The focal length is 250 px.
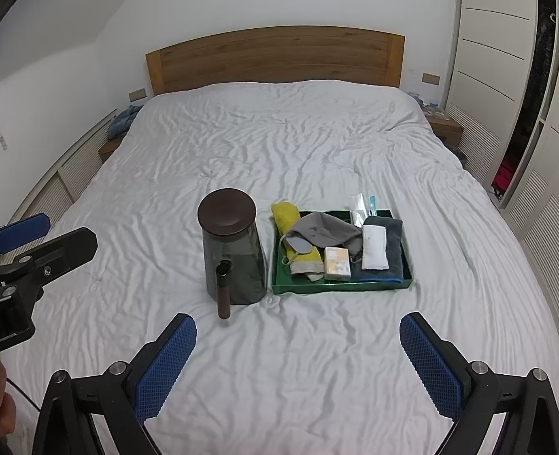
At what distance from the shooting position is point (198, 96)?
1.38 m

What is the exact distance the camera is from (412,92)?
1.68 meters

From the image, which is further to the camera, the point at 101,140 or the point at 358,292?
the point at 101,140

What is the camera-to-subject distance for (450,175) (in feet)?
2.62

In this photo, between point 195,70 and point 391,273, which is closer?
point 391,273

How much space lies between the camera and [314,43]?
144.6cm

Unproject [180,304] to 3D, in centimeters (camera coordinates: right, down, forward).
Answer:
(-21.4, 16.2, 50.6)

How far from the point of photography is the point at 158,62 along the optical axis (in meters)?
1.54

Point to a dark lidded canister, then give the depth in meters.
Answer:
[233, 250], 0.387 meters

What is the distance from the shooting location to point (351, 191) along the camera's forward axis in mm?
759

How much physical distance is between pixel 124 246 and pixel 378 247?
2.162ft

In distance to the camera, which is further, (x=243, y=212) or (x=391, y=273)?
(x=391, y=273)

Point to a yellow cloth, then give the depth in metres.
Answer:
(290, 222), 0.623 metres

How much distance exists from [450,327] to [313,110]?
116.2 centimetres

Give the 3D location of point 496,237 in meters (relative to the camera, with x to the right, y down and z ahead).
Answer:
(0.659, 0.016, 0.575)

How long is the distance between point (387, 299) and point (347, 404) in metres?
0.23

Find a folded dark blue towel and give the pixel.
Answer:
(393, 250)

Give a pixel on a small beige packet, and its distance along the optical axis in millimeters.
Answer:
[337, 264], 530 millimeters

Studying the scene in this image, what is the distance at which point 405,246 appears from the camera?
57.8 centimetres

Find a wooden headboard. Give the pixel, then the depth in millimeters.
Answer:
[274,55], 1528 millimeters

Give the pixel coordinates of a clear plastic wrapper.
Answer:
[361, 205]

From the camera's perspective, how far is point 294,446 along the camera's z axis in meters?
0.30

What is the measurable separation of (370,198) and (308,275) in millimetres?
307
